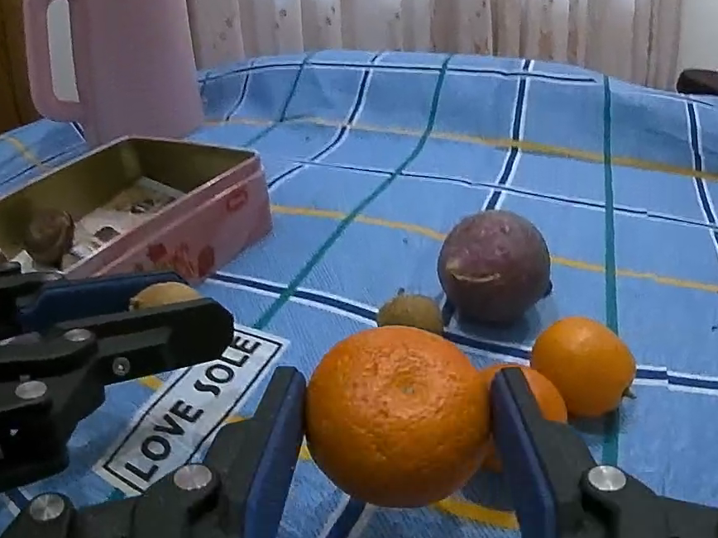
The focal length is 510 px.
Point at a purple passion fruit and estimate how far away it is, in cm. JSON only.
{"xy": [494, 266], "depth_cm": 20.3}
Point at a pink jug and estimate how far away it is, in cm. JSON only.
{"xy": [115, 34], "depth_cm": 41.4}
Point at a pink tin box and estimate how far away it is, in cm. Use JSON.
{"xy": [191, 224], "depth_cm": 24.7}
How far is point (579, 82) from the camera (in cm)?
41.0
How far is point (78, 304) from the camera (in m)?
0.14
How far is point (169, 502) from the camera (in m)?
0.07
